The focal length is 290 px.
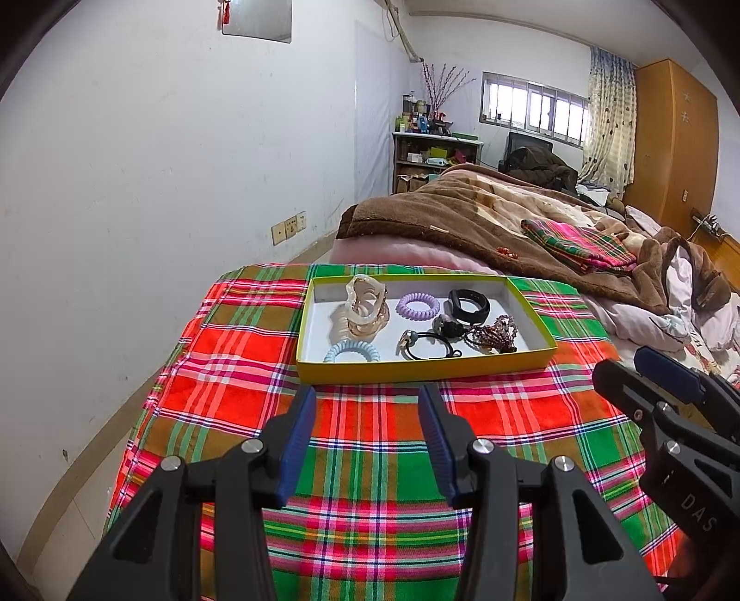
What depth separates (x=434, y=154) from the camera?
6.890 ft

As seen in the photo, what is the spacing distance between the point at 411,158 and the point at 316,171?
3.939 ft

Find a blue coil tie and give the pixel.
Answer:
(352, 354)

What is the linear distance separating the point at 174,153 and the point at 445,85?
2.44 meters

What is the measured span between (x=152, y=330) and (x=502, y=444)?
98.1 cm

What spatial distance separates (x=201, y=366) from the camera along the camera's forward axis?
10.86 inches

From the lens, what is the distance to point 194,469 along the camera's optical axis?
2.59 inches

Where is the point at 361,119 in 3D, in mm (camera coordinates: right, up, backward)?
(-26, 1304, -1528)

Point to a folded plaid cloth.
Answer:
(578,243)

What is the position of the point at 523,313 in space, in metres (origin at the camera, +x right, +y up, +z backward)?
(0.208, 0.007, -0.335)

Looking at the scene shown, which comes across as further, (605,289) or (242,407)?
(605,289)

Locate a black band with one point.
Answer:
[467,305]

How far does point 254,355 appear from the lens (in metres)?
0.29

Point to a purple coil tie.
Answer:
(417, 306)

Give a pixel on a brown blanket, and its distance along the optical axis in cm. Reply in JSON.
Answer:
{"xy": [486, 222], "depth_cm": 67.6}

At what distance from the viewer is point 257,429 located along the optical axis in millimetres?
226

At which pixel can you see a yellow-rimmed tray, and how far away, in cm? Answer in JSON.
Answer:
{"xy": [416, 368], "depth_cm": 25.8}

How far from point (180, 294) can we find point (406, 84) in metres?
2.55

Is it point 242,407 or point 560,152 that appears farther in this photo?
point 560,152

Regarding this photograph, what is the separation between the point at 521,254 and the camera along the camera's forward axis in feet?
1.98

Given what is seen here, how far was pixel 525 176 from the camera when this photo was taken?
5.844 ft

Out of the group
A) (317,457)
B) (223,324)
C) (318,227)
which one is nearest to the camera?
(317,457)

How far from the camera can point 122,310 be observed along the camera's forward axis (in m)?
0.62
